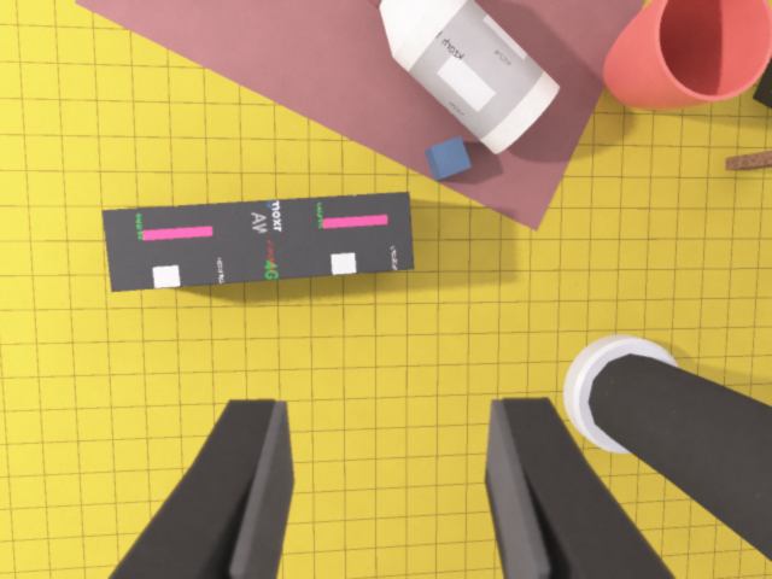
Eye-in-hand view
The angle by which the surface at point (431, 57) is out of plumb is 45°.
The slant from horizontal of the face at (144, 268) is 0°.
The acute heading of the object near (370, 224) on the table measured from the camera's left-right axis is 4°.
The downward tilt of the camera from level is 81°.
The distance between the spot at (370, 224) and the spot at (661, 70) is 19.9 cm.
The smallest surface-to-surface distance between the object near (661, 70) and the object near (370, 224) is 16.7 cm.
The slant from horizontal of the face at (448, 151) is 0°.
